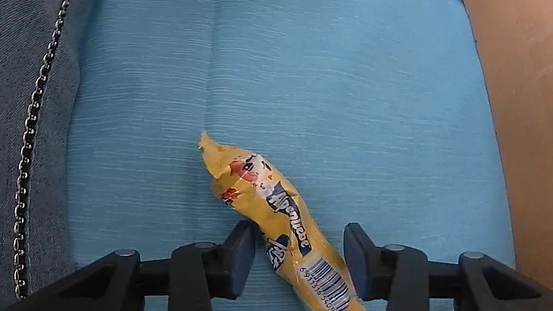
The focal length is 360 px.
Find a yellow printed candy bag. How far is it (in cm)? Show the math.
Pixel: (248, 183)
Edge pixels: (265, 242), (307, 209)
Apparent span = sqrt((307 - 265)**2 + (242 - 209)**2) = 53 px
Physical span ~ 2.1 cm
Depth = focal length * physical span / apparent span = 360 * 2.1 / 53 = 14.3 cm
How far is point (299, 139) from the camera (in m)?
0.196
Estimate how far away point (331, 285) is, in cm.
13.8
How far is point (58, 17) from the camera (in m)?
0.134
